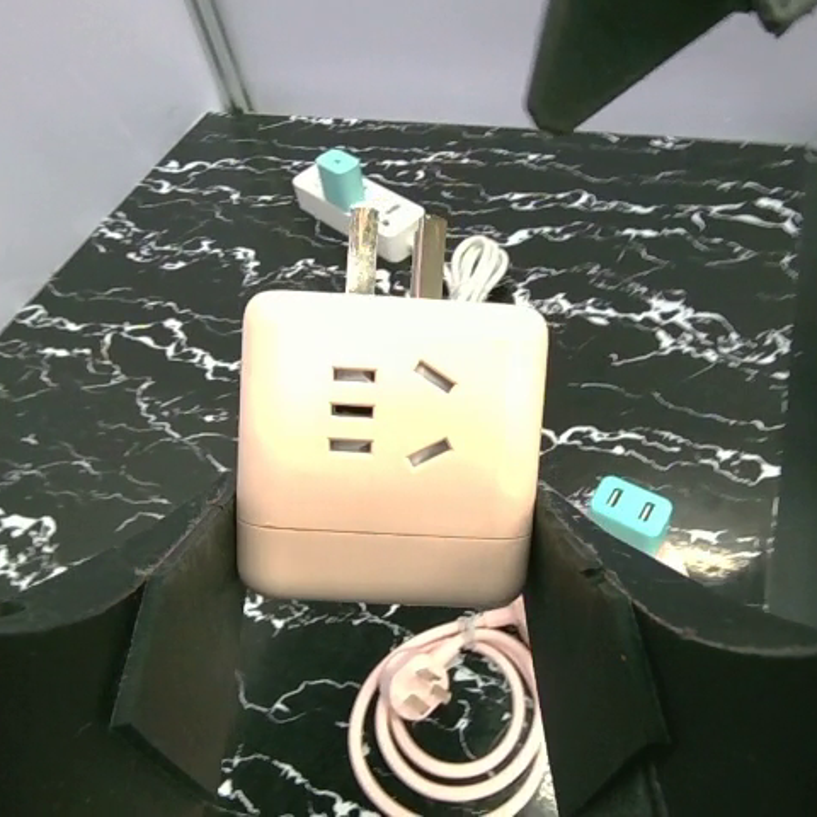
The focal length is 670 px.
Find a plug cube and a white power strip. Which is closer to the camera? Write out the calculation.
Plug cube: at (625, 509), depth ≈ 35.9 cm
White power strip: at (399, 213), depth ≈ 61.6 cm
Comparison: 35.9 < 61.6
Answer: plug cube
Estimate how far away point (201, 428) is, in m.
0.542
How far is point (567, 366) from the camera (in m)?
0.517
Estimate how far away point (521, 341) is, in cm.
11.7
